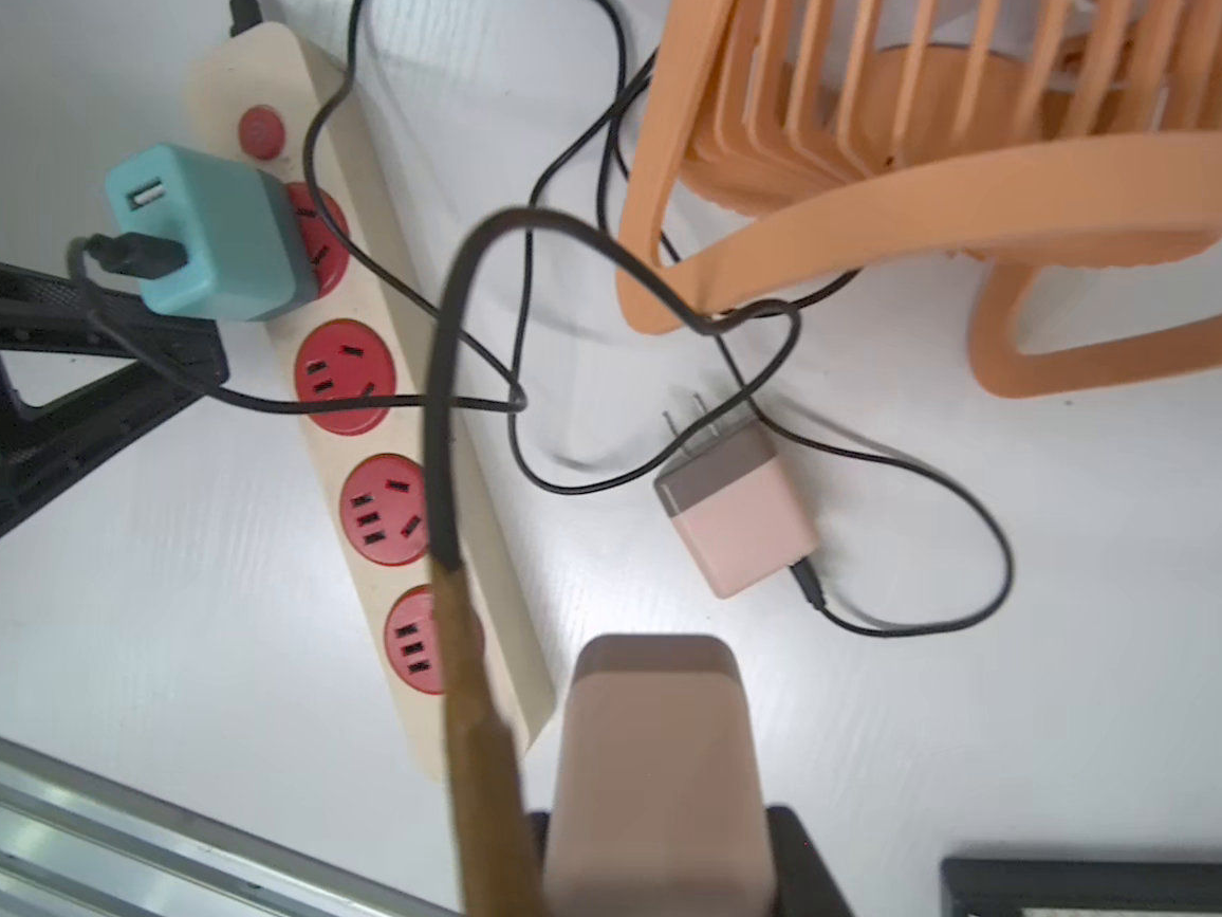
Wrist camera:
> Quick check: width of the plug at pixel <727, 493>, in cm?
The true width of the plug at pixel <727, 493> is 4.0 cm.
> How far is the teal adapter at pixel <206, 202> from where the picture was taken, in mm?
In camera coordinates, the teal adapter at pixel <206, 202> has a depth of 198 mm.
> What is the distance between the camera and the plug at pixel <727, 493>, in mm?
Looking through the camera, the plug at pixel <727, 493> is about 235 mm away.
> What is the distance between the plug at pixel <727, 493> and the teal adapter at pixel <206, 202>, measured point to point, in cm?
Straight-line distance, the plug at pixel <727, 493> to the teal adapter at pixel <206, 202>: 17.2 cm.
